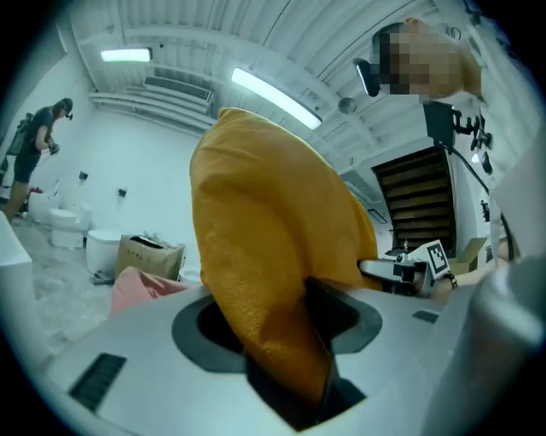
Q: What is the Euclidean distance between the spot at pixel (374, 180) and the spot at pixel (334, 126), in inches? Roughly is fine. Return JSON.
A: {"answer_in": 52}
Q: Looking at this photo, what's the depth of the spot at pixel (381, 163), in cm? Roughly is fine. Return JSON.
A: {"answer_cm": 173}
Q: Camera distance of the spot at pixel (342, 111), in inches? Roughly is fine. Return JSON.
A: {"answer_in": 42}
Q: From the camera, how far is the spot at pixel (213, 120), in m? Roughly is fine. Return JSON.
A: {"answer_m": 1.59}
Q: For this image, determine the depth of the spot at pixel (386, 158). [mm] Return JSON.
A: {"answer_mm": 1524}
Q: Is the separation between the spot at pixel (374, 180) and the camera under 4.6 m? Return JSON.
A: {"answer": true}
